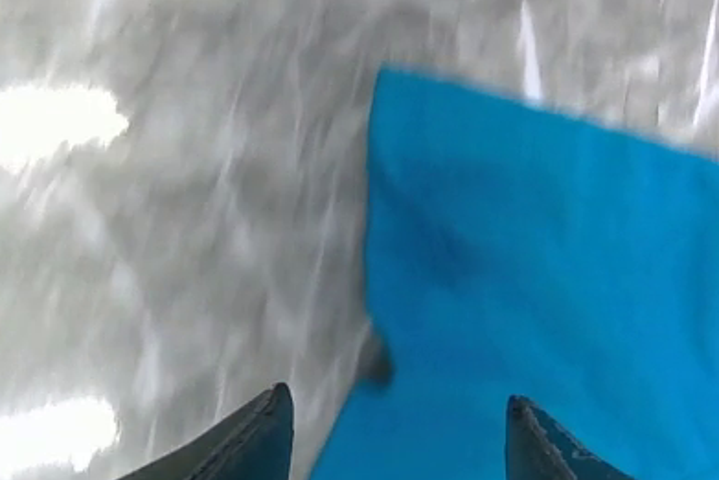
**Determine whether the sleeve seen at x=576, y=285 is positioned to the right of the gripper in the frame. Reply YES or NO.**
YES

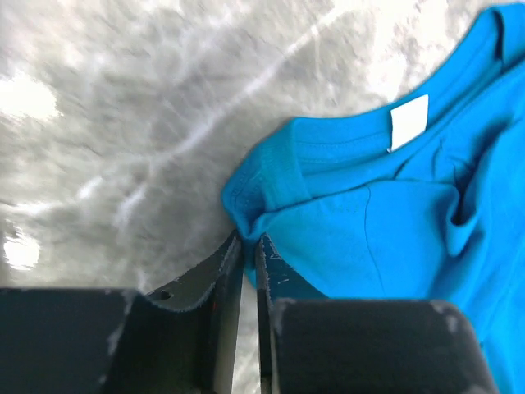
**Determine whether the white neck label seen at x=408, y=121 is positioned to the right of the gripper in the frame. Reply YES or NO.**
YES

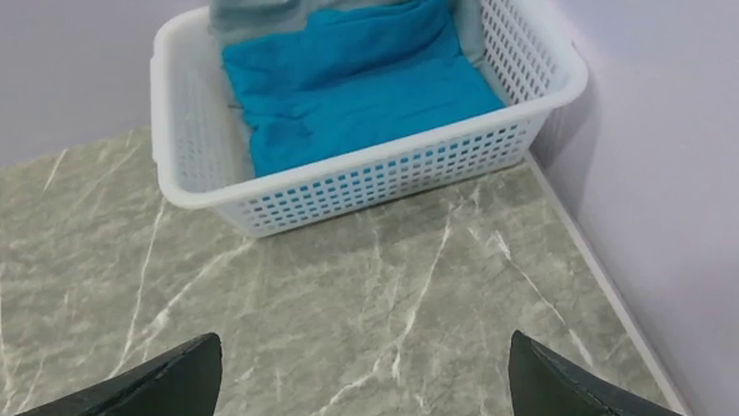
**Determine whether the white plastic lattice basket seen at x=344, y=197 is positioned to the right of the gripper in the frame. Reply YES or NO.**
NO

